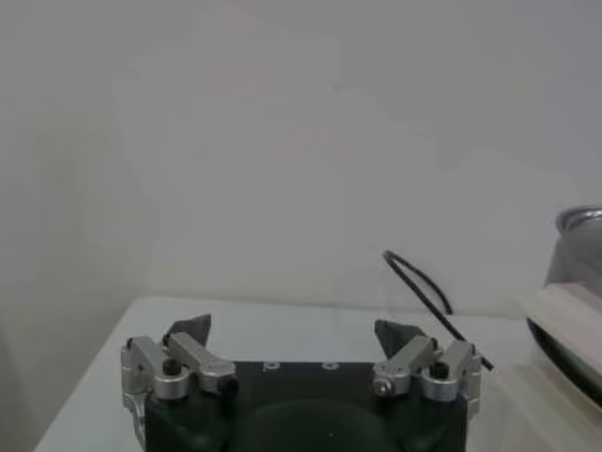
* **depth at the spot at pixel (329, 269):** 21.8 inches.
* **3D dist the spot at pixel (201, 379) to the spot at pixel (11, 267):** 20.6 inches.
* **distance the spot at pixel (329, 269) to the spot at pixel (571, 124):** 13.2 inches.
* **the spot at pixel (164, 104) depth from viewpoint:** 18.6 inches.
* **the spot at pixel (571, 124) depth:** 19.4 inches.
